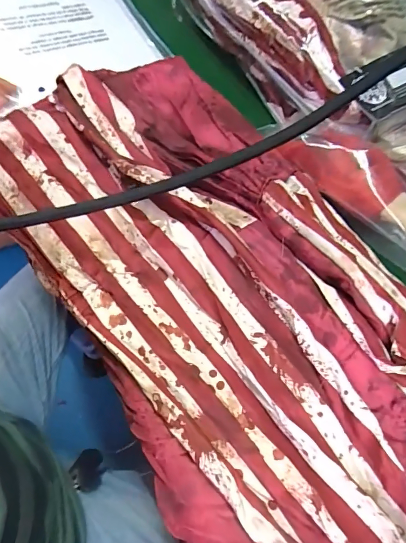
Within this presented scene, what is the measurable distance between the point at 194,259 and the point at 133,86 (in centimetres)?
31.6

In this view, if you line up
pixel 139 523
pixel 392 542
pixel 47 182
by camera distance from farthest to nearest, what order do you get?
pixel 47 182 > pixel 139 523 > pixel 392 542

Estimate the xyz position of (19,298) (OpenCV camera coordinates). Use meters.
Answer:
(-0.292, 0.045, 0.603)

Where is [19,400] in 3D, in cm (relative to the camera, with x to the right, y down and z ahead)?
(-26.2, 18.6, 52.6)

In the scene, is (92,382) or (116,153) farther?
(92,382)

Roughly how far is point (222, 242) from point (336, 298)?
0.145 meters

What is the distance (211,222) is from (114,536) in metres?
0.395

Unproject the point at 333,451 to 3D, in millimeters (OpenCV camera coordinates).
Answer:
(127, 177, 359)

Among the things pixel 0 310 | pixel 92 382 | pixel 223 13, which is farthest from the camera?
pixel 92 382

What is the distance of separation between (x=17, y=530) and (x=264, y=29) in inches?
27.14

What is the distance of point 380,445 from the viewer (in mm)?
352

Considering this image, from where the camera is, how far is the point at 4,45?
0.700 metres

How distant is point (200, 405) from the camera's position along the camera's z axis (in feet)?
1.206

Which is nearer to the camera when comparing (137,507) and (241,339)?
(241,339)

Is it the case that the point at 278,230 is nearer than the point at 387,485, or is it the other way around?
the point at 387,485

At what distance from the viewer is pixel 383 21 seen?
23.11 inches

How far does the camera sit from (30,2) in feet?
2.469

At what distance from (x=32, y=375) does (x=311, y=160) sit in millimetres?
510

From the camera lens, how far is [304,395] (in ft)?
1.253

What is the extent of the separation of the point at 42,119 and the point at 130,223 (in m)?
0.214

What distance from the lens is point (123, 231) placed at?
18.94 inches

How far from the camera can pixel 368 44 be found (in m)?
0.573

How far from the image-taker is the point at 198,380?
1.243ft
